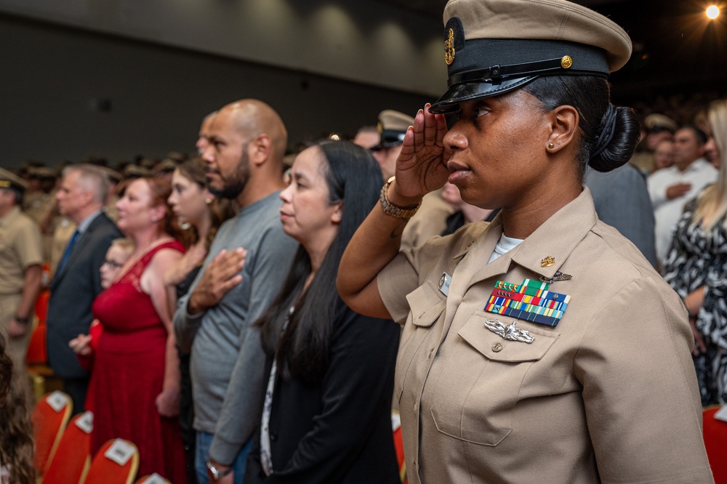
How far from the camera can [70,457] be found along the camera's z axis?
2229mm

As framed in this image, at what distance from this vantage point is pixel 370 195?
1.91 m

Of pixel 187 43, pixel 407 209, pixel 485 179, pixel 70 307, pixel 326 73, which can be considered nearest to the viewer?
pixel 485 179

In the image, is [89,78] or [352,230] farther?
[89,78]

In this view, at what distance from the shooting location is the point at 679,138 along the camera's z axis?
14.9 ft

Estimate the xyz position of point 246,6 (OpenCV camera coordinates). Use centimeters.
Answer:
(-181, -362, 980)

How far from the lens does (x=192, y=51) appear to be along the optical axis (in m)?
9.87

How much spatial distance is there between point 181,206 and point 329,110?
948 centimetres

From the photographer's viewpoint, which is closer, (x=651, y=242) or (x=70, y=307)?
(x=651, y=242)

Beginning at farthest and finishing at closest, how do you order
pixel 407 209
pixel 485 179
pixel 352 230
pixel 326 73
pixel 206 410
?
1. pixel 326 73
2. pixel 206 410
3. pixel 352 230
4. pixel 407 209
5. pixel 485 179

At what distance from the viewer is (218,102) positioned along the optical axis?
10.7 m

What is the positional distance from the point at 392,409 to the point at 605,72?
5.18 ft

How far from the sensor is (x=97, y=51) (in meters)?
9.23

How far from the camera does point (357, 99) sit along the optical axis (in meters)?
12.5

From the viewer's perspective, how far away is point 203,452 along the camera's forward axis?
2.30m

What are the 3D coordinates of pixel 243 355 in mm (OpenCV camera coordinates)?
(-388, 367, 2066)

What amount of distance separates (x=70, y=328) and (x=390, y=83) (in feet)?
31.2

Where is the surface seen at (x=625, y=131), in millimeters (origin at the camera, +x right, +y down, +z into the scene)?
(426, -180, 1035)

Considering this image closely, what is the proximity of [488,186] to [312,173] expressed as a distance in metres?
0.95

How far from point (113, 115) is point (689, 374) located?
33.9 feet

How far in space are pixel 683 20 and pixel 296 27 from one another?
29.7ft

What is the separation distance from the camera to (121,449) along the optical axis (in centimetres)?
200
